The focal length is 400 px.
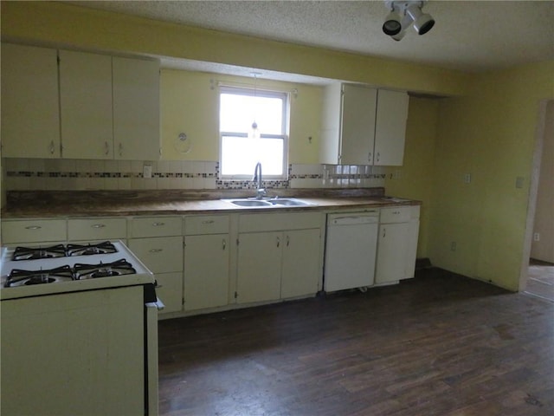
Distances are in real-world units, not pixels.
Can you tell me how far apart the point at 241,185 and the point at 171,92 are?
1102 mm

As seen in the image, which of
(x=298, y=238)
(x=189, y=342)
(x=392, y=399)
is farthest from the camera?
(x=298, y=238)

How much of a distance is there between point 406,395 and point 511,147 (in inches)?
121

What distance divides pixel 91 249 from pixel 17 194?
1649 mm

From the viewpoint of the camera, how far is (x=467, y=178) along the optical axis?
15.4ft

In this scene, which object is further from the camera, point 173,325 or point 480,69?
point 480,69

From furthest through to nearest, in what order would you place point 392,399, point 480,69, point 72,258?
point 480,69 → point 392,399 → point 72,258

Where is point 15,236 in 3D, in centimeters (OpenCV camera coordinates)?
(-177, 19, 268)

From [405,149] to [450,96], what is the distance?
78 centimetres

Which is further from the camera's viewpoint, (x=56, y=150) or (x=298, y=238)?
(x=298, y=238)

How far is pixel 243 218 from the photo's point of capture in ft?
11.0

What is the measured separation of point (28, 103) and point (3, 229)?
91 centimetres

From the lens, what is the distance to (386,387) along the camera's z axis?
238 centimetres

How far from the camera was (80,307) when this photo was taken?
144 cm

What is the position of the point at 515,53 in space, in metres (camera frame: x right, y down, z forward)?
(2.17, -1.41, 3.62)

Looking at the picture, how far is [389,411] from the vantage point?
7.09 feet

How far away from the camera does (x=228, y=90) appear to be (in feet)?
12.7

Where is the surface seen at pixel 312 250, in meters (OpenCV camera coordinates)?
(0.34, 0.40, 3.71)

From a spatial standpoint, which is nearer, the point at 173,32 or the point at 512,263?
the point at 173,32

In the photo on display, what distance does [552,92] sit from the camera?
3.81m

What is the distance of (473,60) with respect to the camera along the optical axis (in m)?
3.92

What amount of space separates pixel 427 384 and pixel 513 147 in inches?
114

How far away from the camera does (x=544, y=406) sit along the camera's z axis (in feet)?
7.39
